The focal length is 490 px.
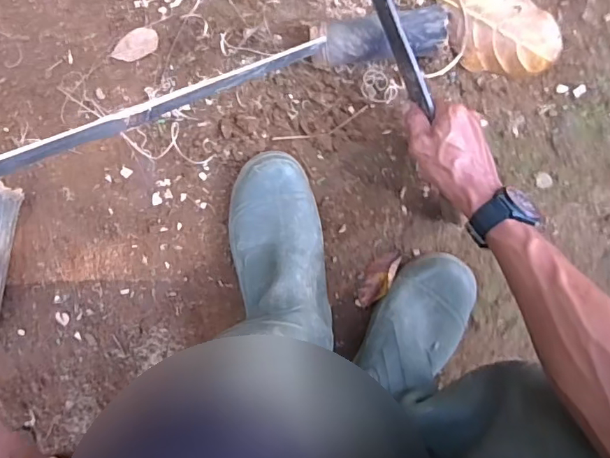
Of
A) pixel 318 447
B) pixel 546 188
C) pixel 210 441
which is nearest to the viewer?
pixel 210 441

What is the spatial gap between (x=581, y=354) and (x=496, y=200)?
0.134 meters

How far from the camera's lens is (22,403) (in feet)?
2.054

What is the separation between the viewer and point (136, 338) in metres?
0.622

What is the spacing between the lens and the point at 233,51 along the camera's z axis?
0.528 m

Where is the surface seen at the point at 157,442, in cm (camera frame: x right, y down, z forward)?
(-7.6, 10.7, 25.6)

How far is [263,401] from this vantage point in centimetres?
30.2

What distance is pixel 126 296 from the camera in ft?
2.008

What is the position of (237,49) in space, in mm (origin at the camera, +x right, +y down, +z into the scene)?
(-78, -203, 533)

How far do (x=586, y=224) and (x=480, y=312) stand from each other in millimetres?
155

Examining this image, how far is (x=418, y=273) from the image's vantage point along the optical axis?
584 mm

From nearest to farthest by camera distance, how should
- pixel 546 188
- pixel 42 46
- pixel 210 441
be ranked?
1. pixel 210 441
2. pixel 42 46
3. pixel 546 188

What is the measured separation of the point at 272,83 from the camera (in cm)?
55.9

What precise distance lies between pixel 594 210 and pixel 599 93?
0.427ft

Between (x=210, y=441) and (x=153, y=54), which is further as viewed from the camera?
(x=153, y=54)

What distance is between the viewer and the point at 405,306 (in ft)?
1.888

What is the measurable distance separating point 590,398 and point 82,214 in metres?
0.514

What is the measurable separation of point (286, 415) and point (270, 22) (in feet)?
1.352

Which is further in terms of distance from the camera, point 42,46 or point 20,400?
point 20,400

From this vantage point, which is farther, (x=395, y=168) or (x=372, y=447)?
(x=395, y=168)

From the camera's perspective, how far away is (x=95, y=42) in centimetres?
53.5

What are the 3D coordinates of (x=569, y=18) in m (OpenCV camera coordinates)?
(0.280, -0.227, 0.545)

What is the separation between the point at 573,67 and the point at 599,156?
4.11 inches
